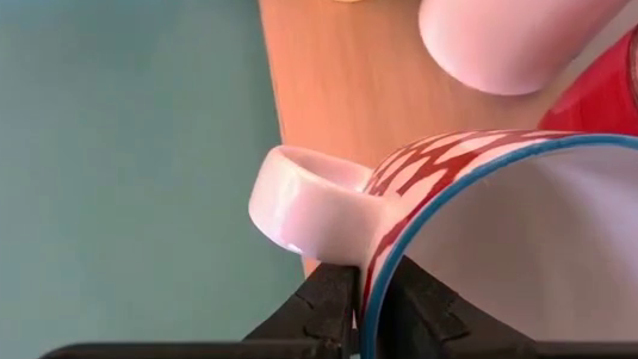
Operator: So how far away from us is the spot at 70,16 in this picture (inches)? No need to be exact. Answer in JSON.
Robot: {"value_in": 17}
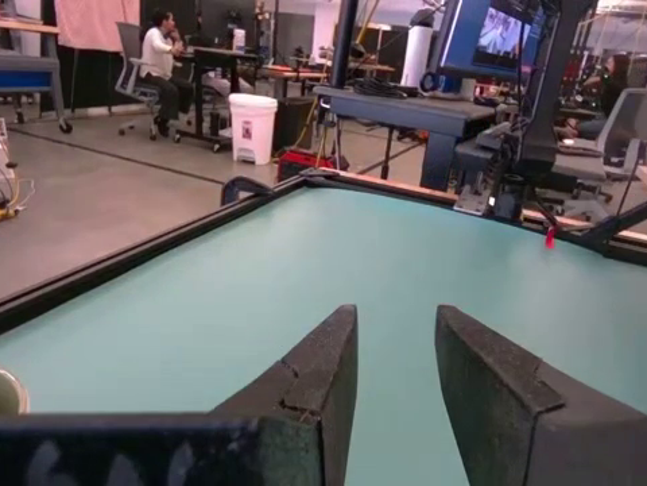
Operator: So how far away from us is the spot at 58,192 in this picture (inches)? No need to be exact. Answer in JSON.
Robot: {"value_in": 112}
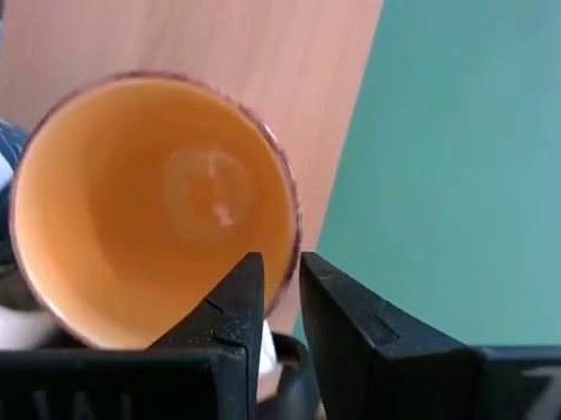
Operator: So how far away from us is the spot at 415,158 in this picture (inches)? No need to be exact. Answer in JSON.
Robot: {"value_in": 14}
